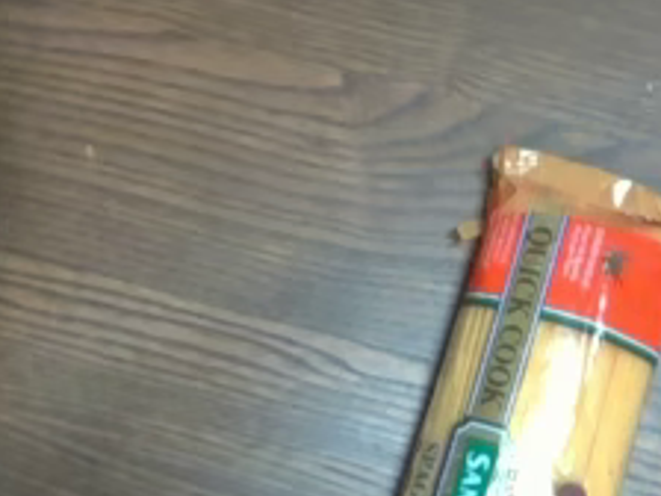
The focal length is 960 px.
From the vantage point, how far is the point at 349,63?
1.496 feet

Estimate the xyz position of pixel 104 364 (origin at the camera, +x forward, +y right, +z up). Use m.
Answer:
(0.417, -0.100, -0.052)

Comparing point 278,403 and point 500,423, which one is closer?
point 500,423

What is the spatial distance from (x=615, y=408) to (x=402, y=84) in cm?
17.6

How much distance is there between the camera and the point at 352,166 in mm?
443

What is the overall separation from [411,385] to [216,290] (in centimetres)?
9.6

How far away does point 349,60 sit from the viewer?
0.46 meters

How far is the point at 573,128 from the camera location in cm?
45.1

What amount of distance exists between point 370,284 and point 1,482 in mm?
183

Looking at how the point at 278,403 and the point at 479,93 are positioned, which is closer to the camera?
the point at 278,403

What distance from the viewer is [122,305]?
424 millimetres

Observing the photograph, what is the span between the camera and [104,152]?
441 mm

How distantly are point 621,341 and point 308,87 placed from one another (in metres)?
0.18

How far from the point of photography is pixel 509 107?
45.3cm

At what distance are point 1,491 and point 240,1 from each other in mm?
249

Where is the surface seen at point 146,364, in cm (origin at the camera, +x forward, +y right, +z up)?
(41.7, -8.1, -5.2)

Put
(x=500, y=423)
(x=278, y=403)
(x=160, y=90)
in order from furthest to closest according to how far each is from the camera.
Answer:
(x=160, y=90), (x=278, y=403), (x=500, y=423)

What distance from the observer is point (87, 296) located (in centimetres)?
42.4

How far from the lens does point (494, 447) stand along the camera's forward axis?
0.38 m

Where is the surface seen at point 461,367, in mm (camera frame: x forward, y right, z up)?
(400, 54, -50)

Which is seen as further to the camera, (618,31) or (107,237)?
(618,31)

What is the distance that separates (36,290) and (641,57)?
0.30m

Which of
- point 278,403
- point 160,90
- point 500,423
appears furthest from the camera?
point 160,90
